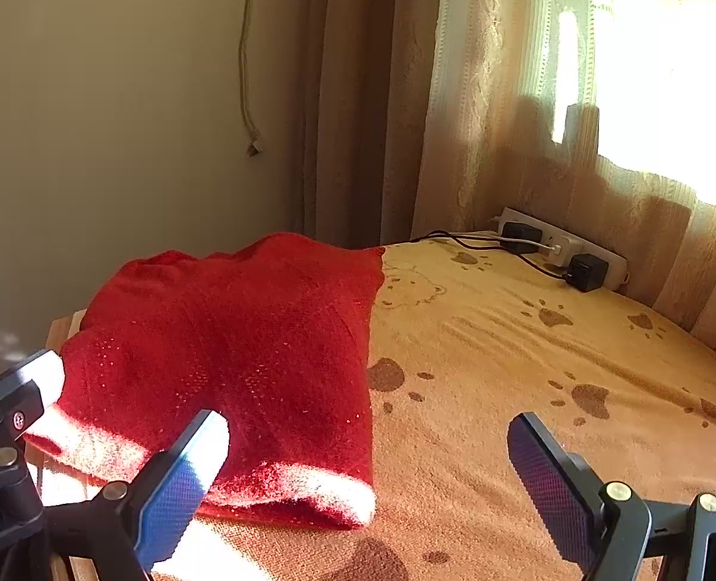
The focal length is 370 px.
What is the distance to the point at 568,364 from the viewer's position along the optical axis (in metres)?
0.288

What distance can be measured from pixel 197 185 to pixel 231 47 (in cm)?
37.0

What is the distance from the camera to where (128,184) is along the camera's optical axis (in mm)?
771

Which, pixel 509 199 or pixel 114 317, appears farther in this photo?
pixel 509 199

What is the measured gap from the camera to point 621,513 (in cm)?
5.3

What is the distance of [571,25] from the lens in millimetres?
390

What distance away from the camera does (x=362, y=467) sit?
14.8 cm

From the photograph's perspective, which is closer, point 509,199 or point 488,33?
point 488,33

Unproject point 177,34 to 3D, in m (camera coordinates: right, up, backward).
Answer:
(-0.440, 0.631, -0.660)

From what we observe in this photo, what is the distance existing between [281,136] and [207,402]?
87.2 cm

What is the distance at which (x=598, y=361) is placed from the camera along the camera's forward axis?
293mm

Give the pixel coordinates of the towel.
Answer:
(283, 367)

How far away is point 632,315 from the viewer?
384mm

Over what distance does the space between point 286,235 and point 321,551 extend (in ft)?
0.834

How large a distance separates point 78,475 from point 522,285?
0.477 meters

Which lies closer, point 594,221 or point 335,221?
point 594,221

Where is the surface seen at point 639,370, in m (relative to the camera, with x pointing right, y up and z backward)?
(0.273, -0.074, -0.276)

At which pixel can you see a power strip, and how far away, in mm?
(614, 267), 446 mm

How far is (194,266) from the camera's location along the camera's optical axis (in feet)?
0.885
